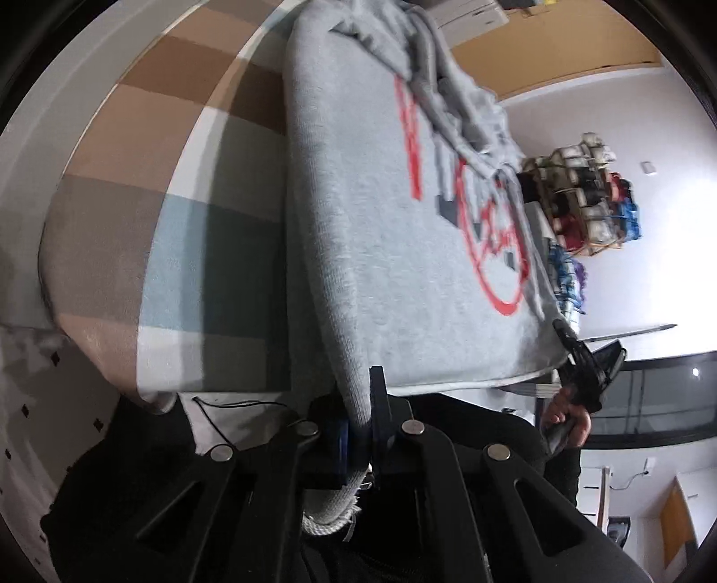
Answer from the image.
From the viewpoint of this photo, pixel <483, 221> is 0.30 m away.
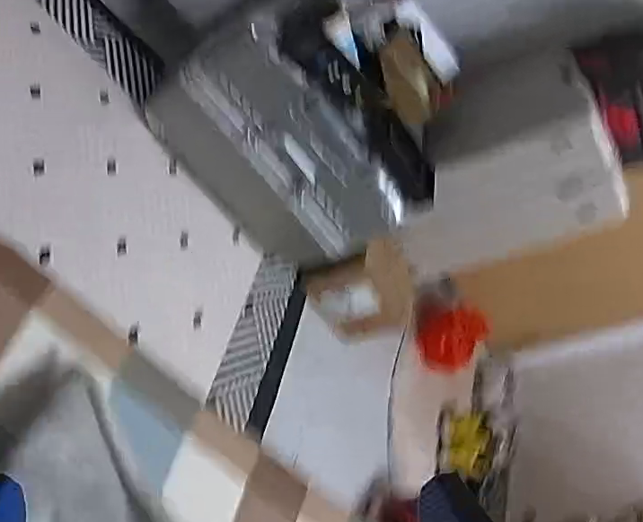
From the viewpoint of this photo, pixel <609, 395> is 1.85 m away.
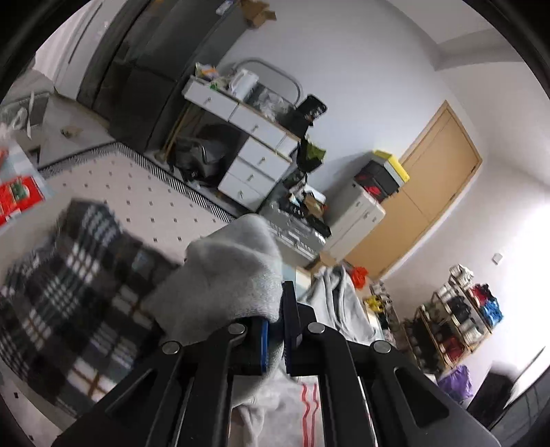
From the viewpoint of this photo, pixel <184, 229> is 1.11 m away.
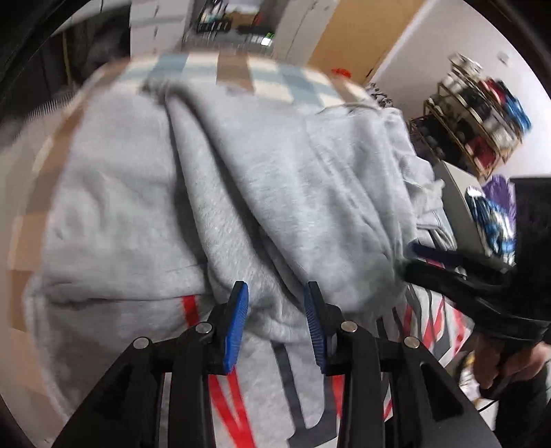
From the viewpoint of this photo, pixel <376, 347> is 0.06 m away.
